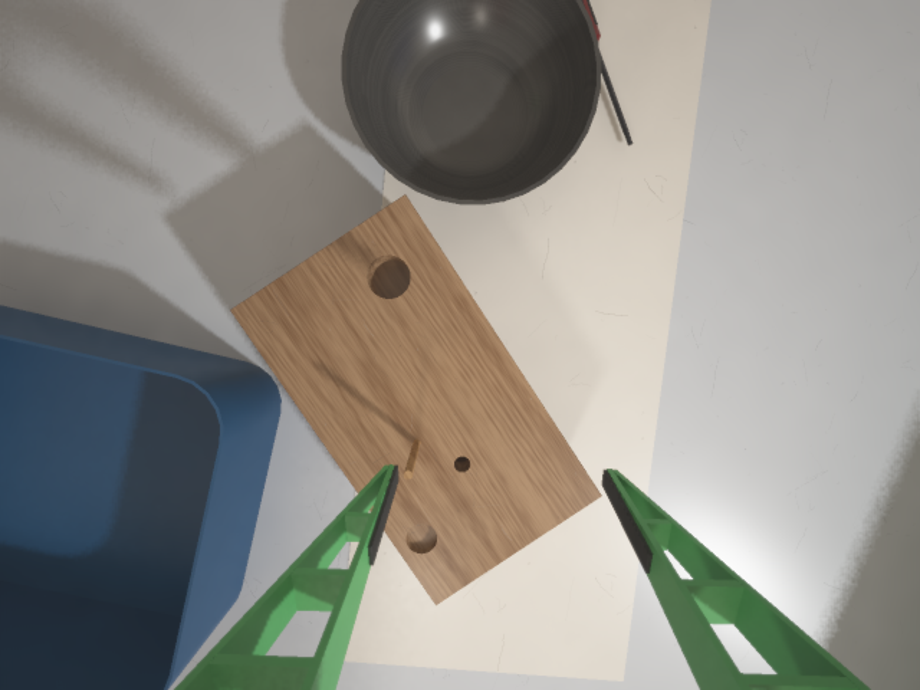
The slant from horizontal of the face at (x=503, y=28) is 46 deg.
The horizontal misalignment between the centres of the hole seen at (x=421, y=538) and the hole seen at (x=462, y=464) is 5 centimetres.
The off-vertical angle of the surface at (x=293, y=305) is 90 deg.
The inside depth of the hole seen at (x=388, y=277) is 2 centimetres.
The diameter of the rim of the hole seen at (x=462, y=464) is 1 centimetre.
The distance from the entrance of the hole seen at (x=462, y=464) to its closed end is 2 centimetres.
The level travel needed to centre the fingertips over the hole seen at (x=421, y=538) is 8 centimetres.
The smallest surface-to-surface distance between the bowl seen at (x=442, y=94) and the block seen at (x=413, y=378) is 1 centimetre.
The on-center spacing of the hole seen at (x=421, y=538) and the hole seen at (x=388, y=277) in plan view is 16 centimetres.
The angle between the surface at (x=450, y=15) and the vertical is 43 deg.
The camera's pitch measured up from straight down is 3 deg.
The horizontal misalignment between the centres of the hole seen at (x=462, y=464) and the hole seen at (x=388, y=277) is 12 centimetres.
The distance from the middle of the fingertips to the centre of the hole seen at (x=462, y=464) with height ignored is 3 centimetres.
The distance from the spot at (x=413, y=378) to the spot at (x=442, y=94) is 22 centimetres.
